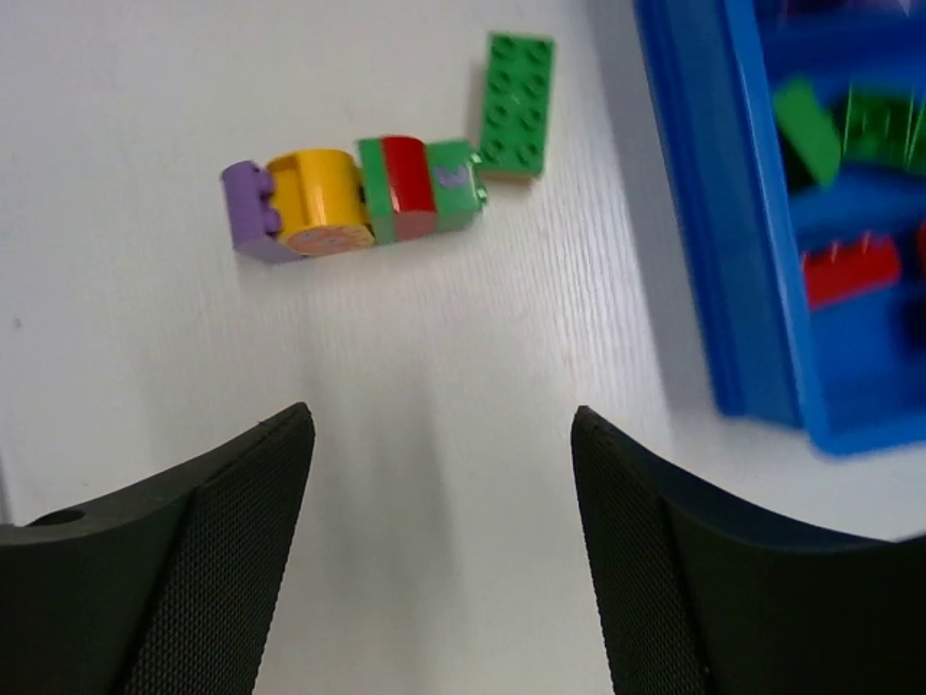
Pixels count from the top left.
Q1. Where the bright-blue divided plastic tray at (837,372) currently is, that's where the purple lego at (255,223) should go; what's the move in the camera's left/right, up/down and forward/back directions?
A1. right: 278 millimeters, then down: 62 millimeters, then forward: 63 millimeters

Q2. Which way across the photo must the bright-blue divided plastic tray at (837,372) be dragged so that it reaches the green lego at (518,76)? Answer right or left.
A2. left

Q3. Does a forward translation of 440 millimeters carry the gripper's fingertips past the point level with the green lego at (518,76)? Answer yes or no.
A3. yes

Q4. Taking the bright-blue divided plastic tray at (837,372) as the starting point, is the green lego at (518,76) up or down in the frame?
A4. up

